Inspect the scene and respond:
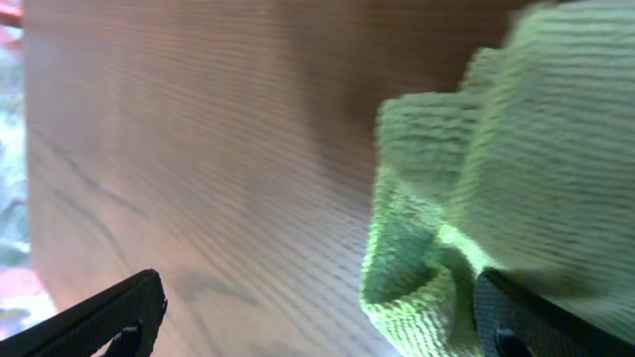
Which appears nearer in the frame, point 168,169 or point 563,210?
point 563,210

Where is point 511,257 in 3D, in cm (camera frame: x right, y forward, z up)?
(5.7, 9.2, -2.3)

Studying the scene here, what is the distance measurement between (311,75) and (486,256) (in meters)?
0.110

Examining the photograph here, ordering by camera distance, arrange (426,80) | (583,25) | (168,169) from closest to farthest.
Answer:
(583,25), (426,80), (168,169)

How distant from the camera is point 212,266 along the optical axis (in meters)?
0.221

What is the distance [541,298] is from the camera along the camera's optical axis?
7.5 centimetres

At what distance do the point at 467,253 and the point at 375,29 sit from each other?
96mm

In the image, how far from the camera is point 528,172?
8.5cm

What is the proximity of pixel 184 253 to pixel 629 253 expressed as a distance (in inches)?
9.61

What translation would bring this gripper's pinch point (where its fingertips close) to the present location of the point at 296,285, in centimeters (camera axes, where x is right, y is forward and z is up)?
(-1.0, 7.9, -2.4)

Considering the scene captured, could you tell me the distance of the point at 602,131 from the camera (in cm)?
7.7

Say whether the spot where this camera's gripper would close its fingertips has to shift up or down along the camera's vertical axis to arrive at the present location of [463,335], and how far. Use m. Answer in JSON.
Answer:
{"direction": "down", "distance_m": 0.018}

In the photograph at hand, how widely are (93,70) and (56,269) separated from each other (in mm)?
320

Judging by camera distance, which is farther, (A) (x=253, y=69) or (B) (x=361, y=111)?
(A) (x=253, y=69)

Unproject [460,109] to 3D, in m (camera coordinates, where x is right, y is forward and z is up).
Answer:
(0.041, 0.091, 0.019)

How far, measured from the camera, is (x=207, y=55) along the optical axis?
8.18 inches

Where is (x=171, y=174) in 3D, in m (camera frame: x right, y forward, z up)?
(-0.110, 0.246, 0.002)

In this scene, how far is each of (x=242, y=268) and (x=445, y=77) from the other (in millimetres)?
156

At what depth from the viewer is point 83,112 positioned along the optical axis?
14.01 inches

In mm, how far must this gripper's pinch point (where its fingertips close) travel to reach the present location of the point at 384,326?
31

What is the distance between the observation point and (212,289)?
0.731 feet

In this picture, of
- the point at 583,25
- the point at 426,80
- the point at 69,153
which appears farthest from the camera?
the point at 69,153

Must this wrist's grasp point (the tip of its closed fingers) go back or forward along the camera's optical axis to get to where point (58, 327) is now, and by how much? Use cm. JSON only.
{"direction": "back", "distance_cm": 3.5}

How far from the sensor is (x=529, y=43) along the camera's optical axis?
3.17 inches

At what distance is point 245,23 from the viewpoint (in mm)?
184

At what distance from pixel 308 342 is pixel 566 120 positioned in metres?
0.153

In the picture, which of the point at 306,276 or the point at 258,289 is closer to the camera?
the point at 306,276
